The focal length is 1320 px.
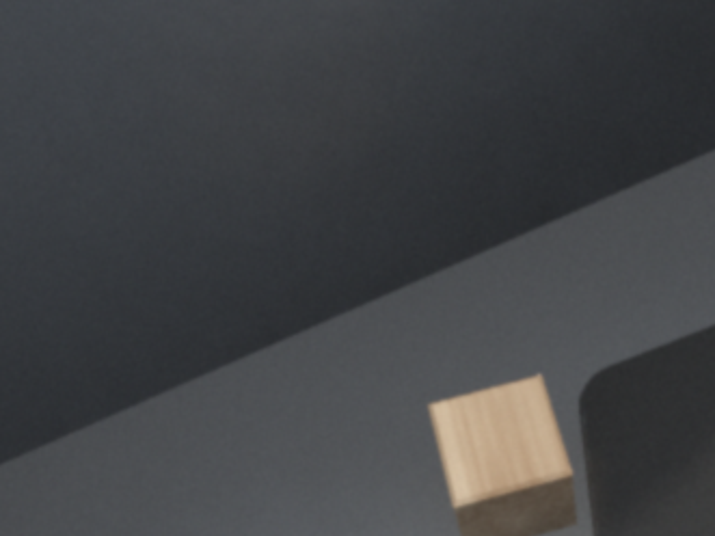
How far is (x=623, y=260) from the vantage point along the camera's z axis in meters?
0.403

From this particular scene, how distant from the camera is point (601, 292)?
398mm

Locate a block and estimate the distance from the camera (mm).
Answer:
(504, 465), 334 mm

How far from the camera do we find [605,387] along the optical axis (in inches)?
14.20

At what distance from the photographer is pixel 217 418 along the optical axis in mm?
395

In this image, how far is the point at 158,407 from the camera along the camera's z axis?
1.316ft

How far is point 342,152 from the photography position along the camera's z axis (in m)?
0.358
